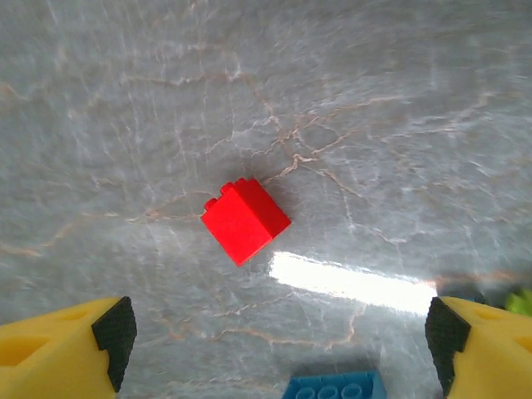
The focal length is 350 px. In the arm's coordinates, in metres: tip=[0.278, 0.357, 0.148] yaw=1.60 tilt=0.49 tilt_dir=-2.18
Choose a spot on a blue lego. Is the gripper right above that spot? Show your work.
Blue lego: pixel (355, 385)
Spot straight below the gripper: (363, 207)
Offset right in the image ≈ 0.002 m
Offset up in the image ≈ -0.112 m
Image right, in the arm's axes = (cos(yaw), sin(yaw)) = (cos(1.60), sin(1.60)) = (-0.029, 1.000)
Image up, in the arm's axes = (-sin(yaw), cos(yaw)) = (-1.000, -0.029)
Move = offset right · image right + offset up · image up = 0.002 · (-0.029, 1.000) + (-0.112) · (-1.000, -0.029) = (0.112, 0.005) m
Goal = tip + move = (0.278, 0.357) + (0.112, 0.005) = (0.390, 0.362) m
Distance to move = √(0.112² + 0.005²) = 0.112 m
Lined up (within 0.02 m)? 0.112 ≥ 0.02, so no
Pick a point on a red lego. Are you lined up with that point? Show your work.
Red lego: pixel (243, 219)
Spot straight below the gripper: (363, 207)
Offset right in the image ≈ -0.062 m
Offset up in the image ≈ -0.005 m
Image right, in the arm's axes = (cos(yaw), sin(yaw)) = (cos(1.60), sin(1.60)) = (-0.029, 1.000)
Image up, in the arm's axes = (-sin(yaw), cos(yaw)) = (-1.000, -0.029)
Move = offset right · image right + offset up · image up = -0.062 · (-0.029, 1.000) + (-0.005) · (-1.000, -0.029) = (0.007, -0.062) m
Goal = tip + move = (0.278, 0.357) + (0.007, -0.062) = (0.285, 0.295) m
Distance to move = √(0.007² + (-0.062)²) = 0.062 m
Lined up (within 0.02 m)? 0.062 ≥ 0.02, so no
